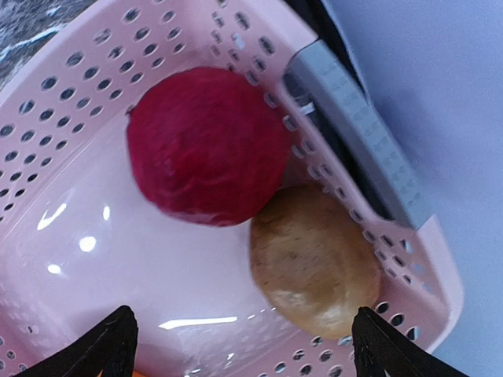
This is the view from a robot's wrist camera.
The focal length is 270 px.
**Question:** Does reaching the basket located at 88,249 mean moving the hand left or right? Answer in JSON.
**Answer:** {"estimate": "left"}

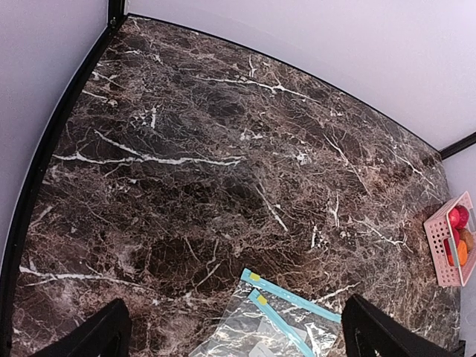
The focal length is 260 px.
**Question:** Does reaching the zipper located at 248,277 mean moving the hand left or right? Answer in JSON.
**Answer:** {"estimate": "right"}

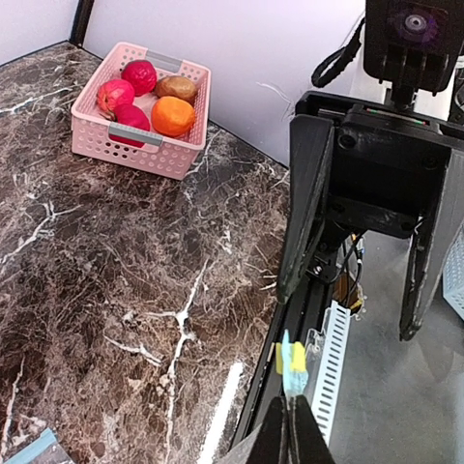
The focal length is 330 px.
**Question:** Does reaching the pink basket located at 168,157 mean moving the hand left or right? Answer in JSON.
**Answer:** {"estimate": "left"}

